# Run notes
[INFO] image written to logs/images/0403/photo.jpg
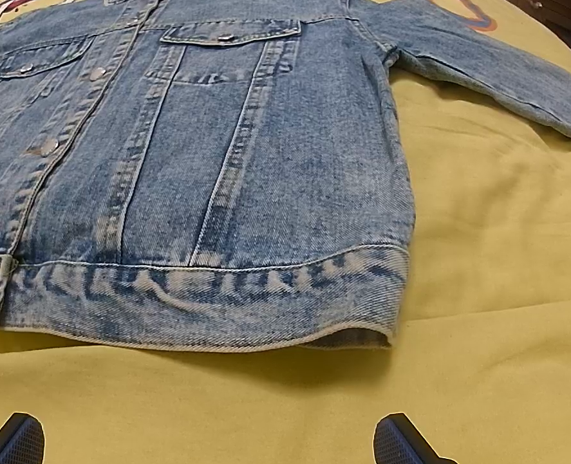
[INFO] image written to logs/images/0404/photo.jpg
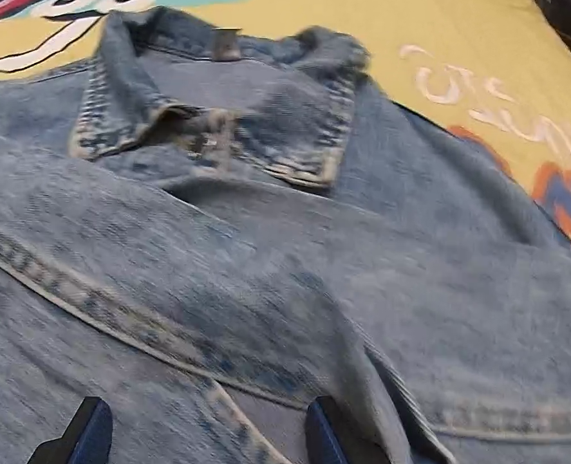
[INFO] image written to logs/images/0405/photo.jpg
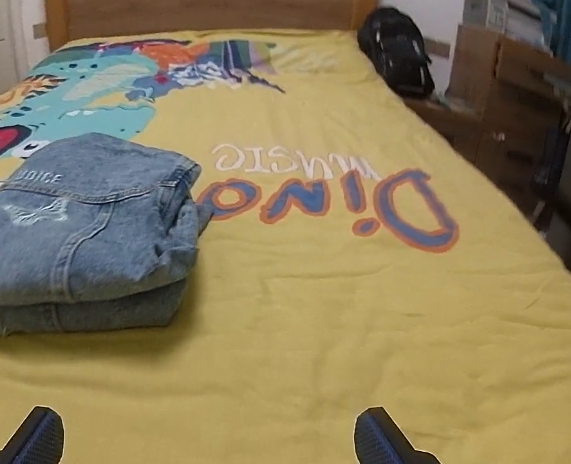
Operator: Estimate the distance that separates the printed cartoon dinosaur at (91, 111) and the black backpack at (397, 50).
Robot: approx. 132.0 cm
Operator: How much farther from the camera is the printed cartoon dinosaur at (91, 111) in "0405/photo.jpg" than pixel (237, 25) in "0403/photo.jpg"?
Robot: 50.7 cm
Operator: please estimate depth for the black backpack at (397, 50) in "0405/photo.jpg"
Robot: approx. 158.9 cm
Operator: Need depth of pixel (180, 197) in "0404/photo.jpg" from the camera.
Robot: approx. 16.0 cm
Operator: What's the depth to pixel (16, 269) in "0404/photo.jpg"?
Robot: approx. 12.4 cm
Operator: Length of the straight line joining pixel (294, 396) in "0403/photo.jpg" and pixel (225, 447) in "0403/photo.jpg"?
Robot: approx. 3.5 cm
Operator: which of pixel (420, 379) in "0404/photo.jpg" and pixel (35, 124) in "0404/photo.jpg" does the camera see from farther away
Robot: pixel (35, 124) in "0404/photo.jpg"
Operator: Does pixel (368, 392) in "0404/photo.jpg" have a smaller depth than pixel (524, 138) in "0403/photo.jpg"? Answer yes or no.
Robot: yes
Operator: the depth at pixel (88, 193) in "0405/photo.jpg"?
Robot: approx. 38.7 cm
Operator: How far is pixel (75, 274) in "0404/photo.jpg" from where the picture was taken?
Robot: approx. 12.5 cm
